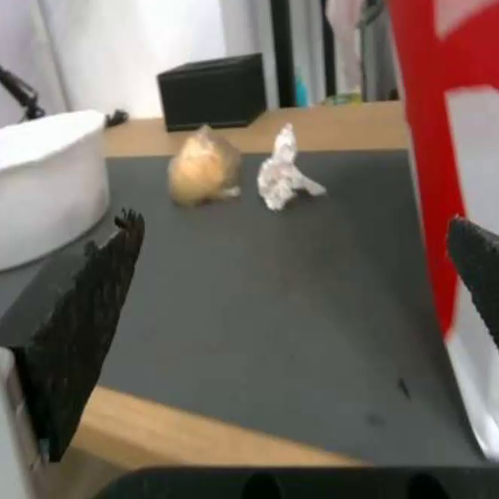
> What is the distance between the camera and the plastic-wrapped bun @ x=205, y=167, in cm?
46.1 centimeters
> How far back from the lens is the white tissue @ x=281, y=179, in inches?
17.3 inches
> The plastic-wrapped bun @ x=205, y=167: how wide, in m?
0.091 meters
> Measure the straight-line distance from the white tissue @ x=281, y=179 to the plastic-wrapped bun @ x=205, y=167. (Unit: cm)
9.7 centimeters
